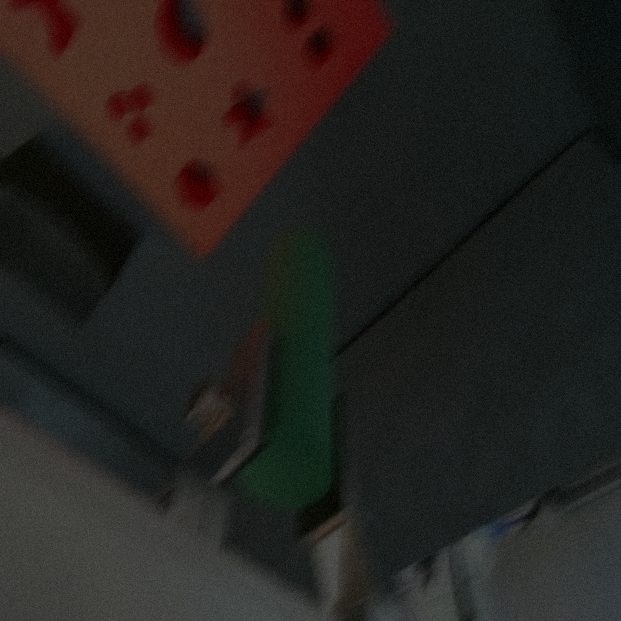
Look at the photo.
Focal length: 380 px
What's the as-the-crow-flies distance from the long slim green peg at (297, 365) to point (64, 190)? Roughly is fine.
approx. 349 mm
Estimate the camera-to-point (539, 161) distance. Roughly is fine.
approx. 380 mm
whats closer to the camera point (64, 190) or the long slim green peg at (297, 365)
the long slim green peg at (297, 365)
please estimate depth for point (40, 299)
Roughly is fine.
approx. 460 mm
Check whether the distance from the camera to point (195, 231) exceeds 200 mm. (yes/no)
yes
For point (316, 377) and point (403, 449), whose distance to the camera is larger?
point (403, 449)
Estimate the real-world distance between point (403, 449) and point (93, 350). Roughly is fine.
approx. 409 mm
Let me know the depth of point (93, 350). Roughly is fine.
approx. 498 mm
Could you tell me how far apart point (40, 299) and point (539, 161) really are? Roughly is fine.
approx. 579 mm
